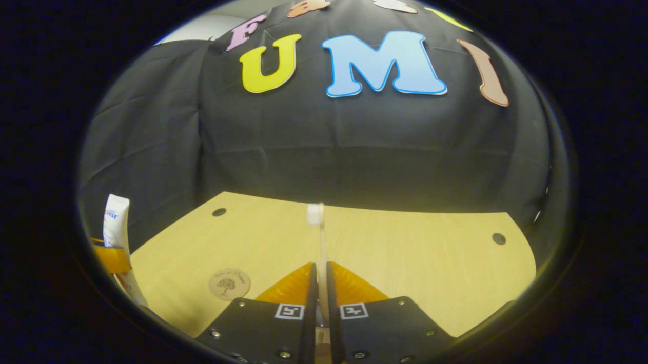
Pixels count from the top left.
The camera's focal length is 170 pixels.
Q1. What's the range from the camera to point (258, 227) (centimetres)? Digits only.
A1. 40.1

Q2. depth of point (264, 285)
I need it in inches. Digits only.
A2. 8.9

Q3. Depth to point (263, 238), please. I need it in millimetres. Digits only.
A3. 357

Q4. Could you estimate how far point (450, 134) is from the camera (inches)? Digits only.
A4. 13.4

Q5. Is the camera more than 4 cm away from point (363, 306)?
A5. Yes

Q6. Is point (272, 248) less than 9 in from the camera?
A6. No

